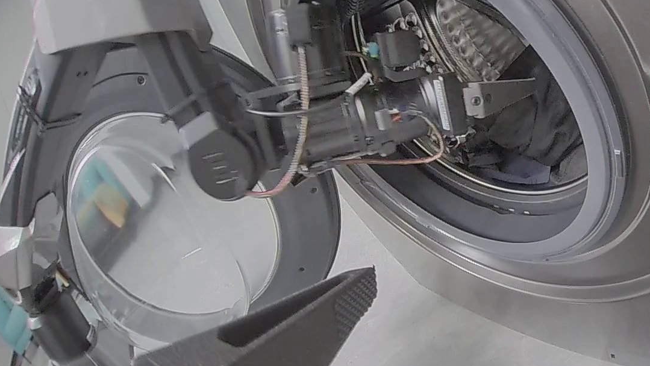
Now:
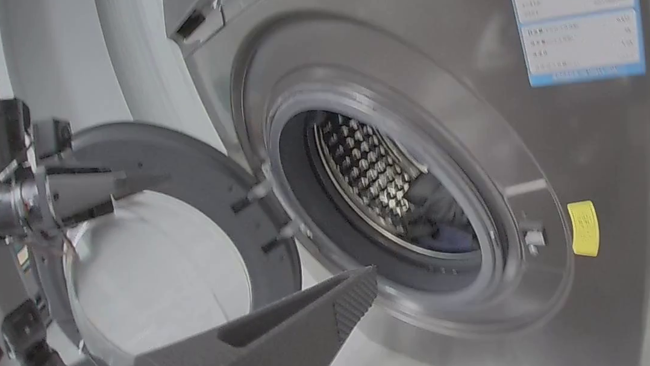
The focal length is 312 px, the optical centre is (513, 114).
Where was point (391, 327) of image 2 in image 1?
[444, 273]
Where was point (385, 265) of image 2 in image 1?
[438, 201]
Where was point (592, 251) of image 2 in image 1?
out of view
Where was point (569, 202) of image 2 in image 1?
out of view
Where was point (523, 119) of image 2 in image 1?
out of view
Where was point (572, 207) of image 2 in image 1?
out of view
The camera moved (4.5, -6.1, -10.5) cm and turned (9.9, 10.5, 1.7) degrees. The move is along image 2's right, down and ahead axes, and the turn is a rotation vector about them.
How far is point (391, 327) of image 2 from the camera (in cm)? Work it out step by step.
Same point in image 1: (444, 273)
Lens distortion: too large to triangulate
Depth ≈ 49.1 cm
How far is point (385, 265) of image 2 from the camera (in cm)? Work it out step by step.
Same point in image 1: (438, 201)
Lens distortion: too large to triangulate
Depth ≈ 43.4 cm
